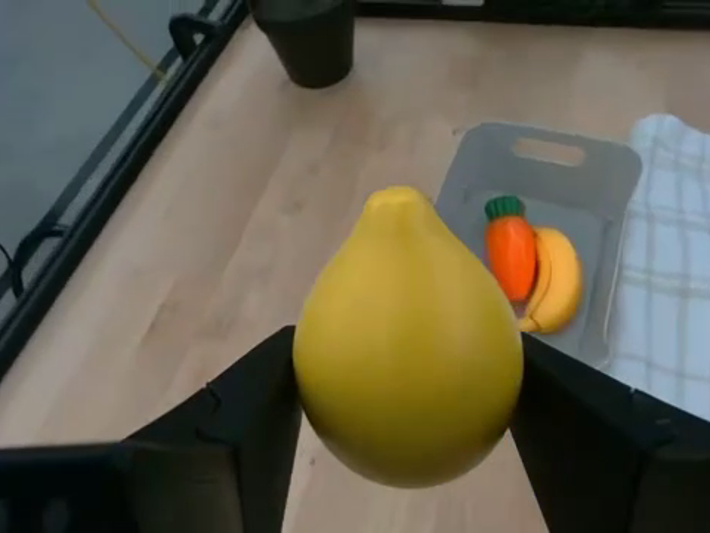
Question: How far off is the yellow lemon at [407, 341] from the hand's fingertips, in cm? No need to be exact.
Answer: about 4 cm

